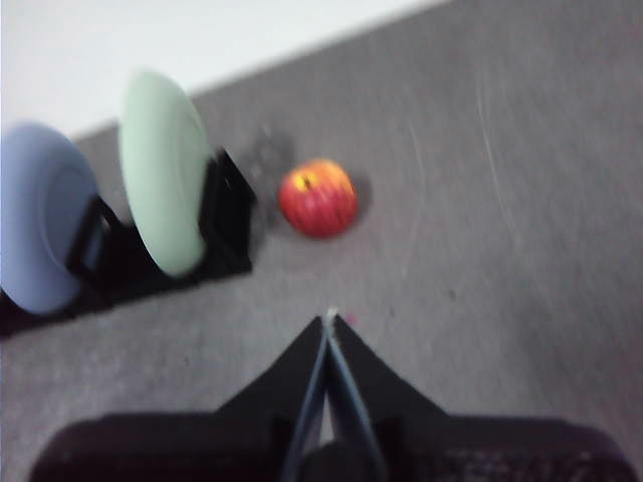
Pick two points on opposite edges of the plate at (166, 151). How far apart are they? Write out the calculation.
True size ≈ 17.1 cm
Edges: (165, 77), (165, 271)
Size in pixels = 271 − 77 = 194 px
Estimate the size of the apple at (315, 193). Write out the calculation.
True size ≈ 7.4 cm
Edges: (301, 166), (335, 233)
Size in pixels = √((335 − 301)² + (233 − 166)²) = 75 px
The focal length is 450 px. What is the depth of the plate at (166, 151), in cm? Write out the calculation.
Distance = focal length × true size / size in pixels = 450 × 17.1 / 194 = 39.7 cm
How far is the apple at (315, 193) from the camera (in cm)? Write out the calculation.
Distance = focal length × true size / size in pixels = 450 × 7.4 / 75 = 44.4 cm
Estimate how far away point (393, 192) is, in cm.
46.9
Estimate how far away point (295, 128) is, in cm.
59.8
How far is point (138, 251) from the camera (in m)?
0.545
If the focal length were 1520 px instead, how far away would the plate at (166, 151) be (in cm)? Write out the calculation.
Distance = focal length × true size / size in pixels = 1520 × 17.1 / 194 = 134.0 cm
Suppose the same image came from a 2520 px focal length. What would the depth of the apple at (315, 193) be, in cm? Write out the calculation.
Distance = focal length × true size / size in pixels = 2520 × 7.4 / 75 = 248.6 cm
